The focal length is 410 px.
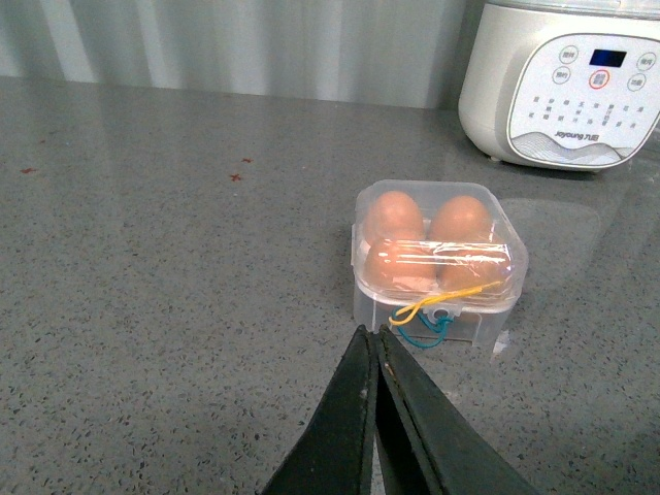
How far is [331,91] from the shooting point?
2.333 feet

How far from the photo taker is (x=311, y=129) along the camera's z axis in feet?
1.91

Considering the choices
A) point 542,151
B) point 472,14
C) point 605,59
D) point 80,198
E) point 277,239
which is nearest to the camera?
point 277,239

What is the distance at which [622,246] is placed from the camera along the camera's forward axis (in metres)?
0.36

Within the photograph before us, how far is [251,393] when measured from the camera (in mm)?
212

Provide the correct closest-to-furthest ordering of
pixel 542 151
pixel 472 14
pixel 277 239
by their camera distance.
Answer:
pixel 277 239 < pixel 542 151 < pixel 472 14

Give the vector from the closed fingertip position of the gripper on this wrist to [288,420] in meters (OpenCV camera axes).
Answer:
(-0.029, 0.060, 0.099)

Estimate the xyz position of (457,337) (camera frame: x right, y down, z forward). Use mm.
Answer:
(78, 51, 249)

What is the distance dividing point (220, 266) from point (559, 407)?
0.23 m

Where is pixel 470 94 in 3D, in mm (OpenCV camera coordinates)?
(176, -198, 508)

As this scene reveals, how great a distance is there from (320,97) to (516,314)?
1.806 ft

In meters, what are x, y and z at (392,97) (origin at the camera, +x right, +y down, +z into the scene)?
(0.111, -0.272, 0.713)

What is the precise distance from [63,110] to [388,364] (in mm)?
679

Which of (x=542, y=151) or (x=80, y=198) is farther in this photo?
(x=542, y=151)

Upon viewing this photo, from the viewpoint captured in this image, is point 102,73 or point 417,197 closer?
point 417,197

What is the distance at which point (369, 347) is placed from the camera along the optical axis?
8.9cm

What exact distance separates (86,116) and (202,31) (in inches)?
9.29

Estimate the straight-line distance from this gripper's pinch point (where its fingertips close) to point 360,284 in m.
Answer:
0.14

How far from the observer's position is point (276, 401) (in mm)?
209

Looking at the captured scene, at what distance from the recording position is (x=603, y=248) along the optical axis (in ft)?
1.18

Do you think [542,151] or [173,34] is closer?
[542,151]

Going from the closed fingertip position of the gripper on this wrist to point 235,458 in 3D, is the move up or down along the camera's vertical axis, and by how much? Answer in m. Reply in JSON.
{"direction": "down", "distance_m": 0.071}

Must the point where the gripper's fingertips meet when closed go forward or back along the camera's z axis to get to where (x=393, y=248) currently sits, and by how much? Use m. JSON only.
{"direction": "forward", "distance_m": 0.130}

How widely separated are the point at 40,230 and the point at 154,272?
0.12m

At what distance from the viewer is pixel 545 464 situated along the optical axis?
0.628ft

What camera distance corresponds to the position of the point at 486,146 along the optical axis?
0.50m

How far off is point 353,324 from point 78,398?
153 millimetres
